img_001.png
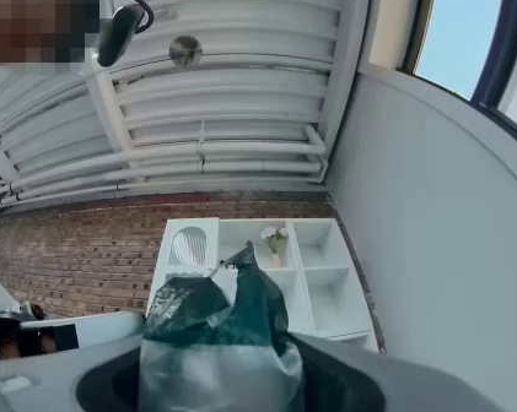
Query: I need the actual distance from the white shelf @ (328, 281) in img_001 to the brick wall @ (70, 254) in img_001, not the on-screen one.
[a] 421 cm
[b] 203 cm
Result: b
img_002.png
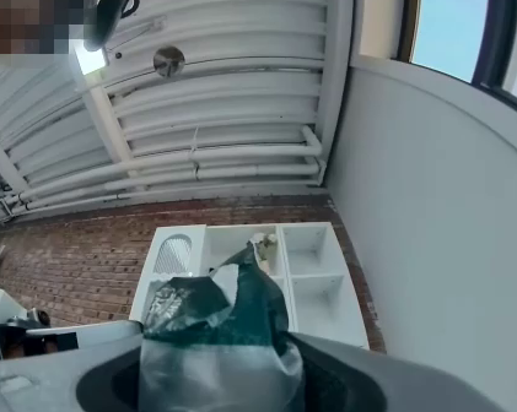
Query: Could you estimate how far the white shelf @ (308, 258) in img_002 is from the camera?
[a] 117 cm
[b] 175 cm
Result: a
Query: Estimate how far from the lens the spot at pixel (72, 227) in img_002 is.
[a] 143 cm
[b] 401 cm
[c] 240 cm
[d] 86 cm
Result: a
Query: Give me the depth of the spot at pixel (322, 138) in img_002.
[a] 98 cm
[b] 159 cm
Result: b
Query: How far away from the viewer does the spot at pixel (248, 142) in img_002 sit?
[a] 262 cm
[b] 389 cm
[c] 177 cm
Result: c
